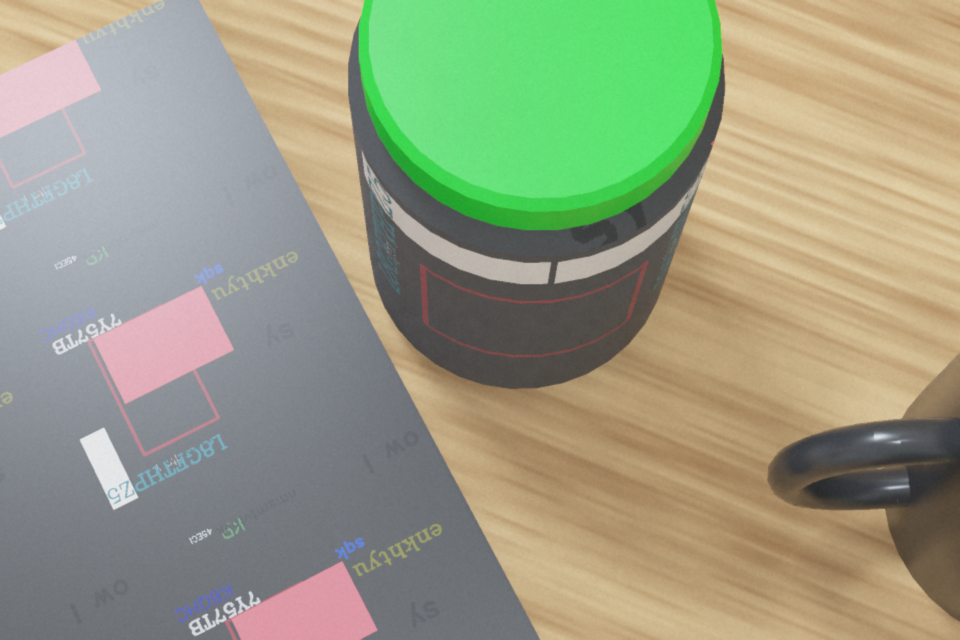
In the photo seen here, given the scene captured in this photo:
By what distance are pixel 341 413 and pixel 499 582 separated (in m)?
0.057

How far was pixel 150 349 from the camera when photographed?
480 millimetres

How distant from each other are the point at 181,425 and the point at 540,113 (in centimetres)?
15.2

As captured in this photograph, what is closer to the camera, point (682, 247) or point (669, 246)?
point (669, 246)

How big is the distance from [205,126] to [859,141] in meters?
0.171

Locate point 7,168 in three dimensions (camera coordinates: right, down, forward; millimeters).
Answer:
(-120, -39, 493)

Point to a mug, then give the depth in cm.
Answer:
[896, 490], 45.7 cm

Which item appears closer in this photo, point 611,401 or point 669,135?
point 669,135

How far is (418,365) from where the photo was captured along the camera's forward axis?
491 millimetres

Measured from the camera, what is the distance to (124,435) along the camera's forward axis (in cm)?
47.4

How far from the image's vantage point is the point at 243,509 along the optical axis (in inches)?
18.48

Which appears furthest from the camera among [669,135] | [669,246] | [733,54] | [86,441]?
[733,54]

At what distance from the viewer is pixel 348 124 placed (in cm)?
50.9

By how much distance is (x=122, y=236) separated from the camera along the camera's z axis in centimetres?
48.8

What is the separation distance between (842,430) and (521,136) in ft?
0.335

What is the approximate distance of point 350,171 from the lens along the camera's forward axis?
1.658 feet

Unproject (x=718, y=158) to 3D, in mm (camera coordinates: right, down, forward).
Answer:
(63, -42, 508)

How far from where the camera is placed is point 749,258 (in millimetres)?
500
